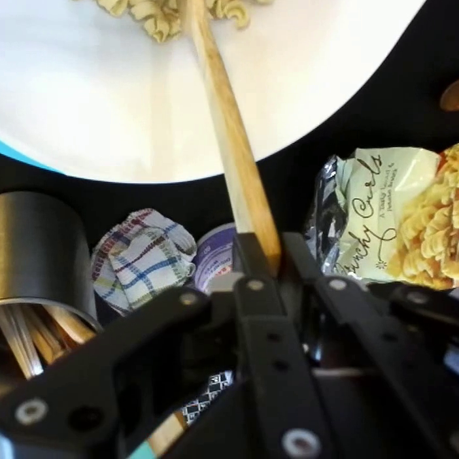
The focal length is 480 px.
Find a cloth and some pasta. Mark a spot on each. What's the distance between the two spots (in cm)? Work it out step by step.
Cloth: pixel (144, 252), depth: about 55.9 cm
Pasta: pixel (158, 13), depth: about 34.6 cm
Difference across the image: about 18.7 cm
Depth difference = 55.9 - 34.6 = 21.3 cm
Straight-line distance = sqrt(difference across the image^2 + depth difference^2) = sqrt(18.7^2 + 21.3^2) = 28.3 cm
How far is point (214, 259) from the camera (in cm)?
54.2
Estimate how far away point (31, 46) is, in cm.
31.6
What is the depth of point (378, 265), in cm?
56.3
